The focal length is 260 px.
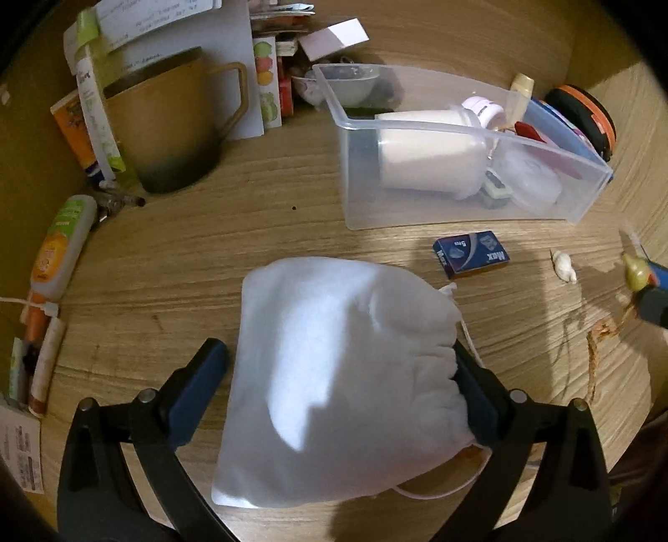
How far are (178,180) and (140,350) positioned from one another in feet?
0.455

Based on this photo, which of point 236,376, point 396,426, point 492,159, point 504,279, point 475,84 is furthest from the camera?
point 475,84

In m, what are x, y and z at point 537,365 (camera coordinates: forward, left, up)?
(0.105, -0.116, -0.054)

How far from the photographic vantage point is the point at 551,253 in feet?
0.498

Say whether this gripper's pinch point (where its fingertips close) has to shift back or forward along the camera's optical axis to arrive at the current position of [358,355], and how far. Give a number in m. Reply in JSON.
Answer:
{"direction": "back", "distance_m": 0.050}

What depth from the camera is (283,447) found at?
0.065m

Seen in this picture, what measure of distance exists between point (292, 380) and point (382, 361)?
3.0 cm

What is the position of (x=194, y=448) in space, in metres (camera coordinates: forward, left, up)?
(0.084, 0.064, -0.082)

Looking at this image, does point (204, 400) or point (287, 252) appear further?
point (287, 252)

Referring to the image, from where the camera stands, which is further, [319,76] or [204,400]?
[319,76]

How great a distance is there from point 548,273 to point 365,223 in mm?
142

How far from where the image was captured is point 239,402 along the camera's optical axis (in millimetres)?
82

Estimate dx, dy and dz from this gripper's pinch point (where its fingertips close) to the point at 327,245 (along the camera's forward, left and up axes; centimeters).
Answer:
(2.0, 0.4, 4.9)

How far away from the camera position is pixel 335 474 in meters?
0.061

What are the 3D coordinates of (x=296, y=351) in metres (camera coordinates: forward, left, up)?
(0.083, 0.013, -0.027)

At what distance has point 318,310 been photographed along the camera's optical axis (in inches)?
3.52

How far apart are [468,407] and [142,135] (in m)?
0.249

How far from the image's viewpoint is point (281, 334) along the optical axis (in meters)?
0.088

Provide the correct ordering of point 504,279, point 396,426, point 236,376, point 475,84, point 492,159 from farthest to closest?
point 475,84 > point 504,279 > point 492,159 > point 236,376 > point 396,426

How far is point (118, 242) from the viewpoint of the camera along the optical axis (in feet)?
0.506

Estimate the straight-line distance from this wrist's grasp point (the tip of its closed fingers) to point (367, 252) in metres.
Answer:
0.053

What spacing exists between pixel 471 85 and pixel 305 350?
304 millimetres

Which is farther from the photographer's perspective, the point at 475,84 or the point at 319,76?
the point at 475,84

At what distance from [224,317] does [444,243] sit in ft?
0.432

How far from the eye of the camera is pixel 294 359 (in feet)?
0.268

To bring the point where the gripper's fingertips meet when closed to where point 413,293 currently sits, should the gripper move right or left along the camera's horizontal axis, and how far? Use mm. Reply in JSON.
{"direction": "right", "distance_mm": 30}

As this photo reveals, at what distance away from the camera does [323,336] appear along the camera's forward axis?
0.084m
